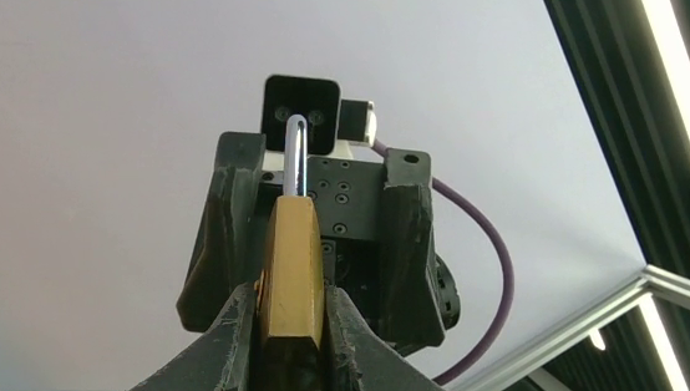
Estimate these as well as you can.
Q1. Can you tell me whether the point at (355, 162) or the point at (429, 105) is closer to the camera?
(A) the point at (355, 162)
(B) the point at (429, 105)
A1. (A)

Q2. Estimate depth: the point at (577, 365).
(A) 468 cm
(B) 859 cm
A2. (A)

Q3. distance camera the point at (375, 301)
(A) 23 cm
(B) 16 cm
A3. (A)

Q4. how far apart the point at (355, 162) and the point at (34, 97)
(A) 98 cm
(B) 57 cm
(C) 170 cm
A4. (B)

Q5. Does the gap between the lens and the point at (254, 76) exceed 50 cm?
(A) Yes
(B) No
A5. (A)

